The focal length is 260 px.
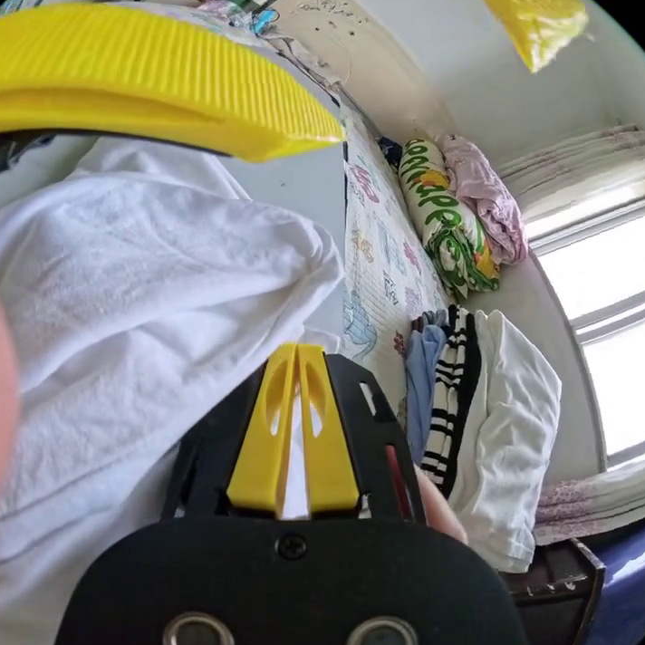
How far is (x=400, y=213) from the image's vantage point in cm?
121.8

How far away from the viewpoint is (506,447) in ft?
1.168

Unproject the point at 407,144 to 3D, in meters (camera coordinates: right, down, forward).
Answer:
(0.712, -1.464, 1.797)

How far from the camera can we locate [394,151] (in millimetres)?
1807

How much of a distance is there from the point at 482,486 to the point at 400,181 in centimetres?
187.9

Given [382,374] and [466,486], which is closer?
[466,486]

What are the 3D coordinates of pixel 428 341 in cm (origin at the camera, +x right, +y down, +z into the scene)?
(23.2, 3.9, 54.0)

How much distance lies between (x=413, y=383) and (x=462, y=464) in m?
0.186

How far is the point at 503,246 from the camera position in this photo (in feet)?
4.473

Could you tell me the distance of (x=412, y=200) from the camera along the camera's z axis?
1.446 meters

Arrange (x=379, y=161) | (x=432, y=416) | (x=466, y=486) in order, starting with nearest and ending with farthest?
(x=466, y=486) → (x=432, y=416) → (x=379, y=161)

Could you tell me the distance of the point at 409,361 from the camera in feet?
1.695

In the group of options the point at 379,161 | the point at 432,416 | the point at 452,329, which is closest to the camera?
the point at 432,416

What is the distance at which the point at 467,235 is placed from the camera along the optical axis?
1294 millimetres

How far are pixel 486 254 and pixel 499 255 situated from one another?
0.370 ft

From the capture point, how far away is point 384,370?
1.467 feet

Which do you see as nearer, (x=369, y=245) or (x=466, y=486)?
(x=466, y=486)

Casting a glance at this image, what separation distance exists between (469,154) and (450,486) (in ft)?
6.345

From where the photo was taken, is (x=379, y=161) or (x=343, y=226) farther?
(x=379, y=161)

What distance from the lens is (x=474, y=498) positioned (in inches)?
11.38

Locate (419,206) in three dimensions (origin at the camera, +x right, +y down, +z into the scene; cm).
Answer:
(56.5, -67.1, 136.8)

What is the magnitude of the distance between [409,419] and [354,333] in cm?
20.7

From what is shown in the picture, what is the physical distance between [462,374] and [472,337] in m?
0.085
